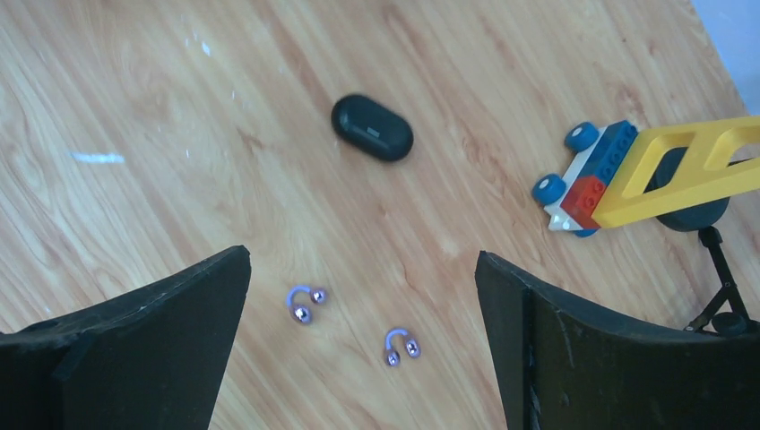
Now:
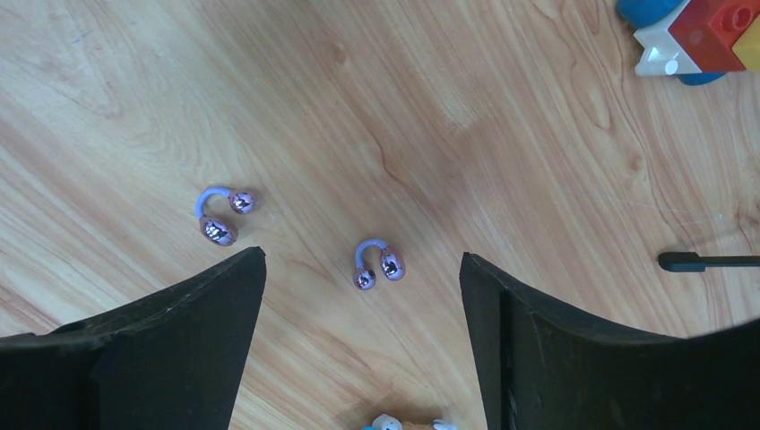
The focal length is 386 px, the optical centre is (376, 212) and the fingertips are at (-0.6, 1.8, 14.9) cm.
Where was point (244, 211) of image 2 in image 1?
[318, 302]
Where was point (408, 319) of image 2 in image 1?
[420, 398]
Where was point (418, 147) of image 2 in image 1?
[427, 268]
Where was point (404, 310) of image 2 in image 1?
[418, 390]
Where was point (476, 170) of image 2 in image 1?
[462, 285]
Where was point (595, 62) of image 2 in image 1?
[526, 223]
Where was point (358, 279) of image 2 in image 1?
[388, 358]
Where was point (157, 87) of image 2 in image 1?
[277, 222]
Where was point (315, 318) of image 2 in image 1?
[354, 393]
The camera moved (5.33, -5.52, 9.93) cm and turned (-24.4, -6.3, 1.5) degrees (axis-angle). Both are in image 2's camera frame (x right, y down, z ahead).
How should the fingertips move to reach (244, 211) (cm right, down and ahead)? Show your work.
Same point in image 1: (318, 302)
Lens distortion: small
Without the rotation = (318, 302) rotated by (24.4, 6.3, -1.5) degrees = (362, 136)
Disparity in x = 362 - 244 = 118 px
Pixels from centre = 362 - 376 = -14 px
Depth = (focal length · move right - pixels from centre · move ahead) / disparity = (386 · 5.33 - (-14) · 9.93) / 118 = (2057.38 - (-139.02)) / 118 = 2196.4 / 118 = 18.6 cm
Right of the camera = (x - centre x) · depth / focal length = (244 - 376) · 18.6 / 386 = -6.4 cm
Down from the camera = (y - centre y) · depth / focal length = (211 - 212) · 18.6 / 386 = 0.0 cm
From the fingertips = (right, down, depth) - fingertips = (-6.4, 0.0, 18.6) - (-0.6, 1.8, 14.9) = (-5.8, -1.8, 3.7) cm
Between the fingers? no
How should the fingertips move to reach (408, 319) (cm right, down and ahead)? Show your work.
Same point in image 1: (420, 398)
Lens distortion: small
Without the rotation = (420, 398) rotated by (24.4, 6.3, -1.5) degrees = (460, 221)
Disparity in y = 221 - 319 = -98 px
Pixels from centre = 221 - 212 = 9 px
Depth = (focal length · move down - pixels from centre · move ahead) / disparity = (386 · (-5.52) - 9 · 9.93) / (-98) = (-2130.72 - 89.37) / (-98) = -2220.09 / (-98) = 22.7 cm
Right of the camera = (x - centre x) · depth / focal length = (408 - 376) · 22.7 / 386 = 1.9 cm
Down from the camera = (y - centre y) · depth / focal length = (319 - 212) · 22.7 / 386 = 6.3 cm
From the fingertips = (right, down, depth) - fingertips = (1.9, 6.3, 22.7) - (-0.6, 1.8, 14.9) = (2.5, 4.5, 7.8) cm
Between the fingers? no
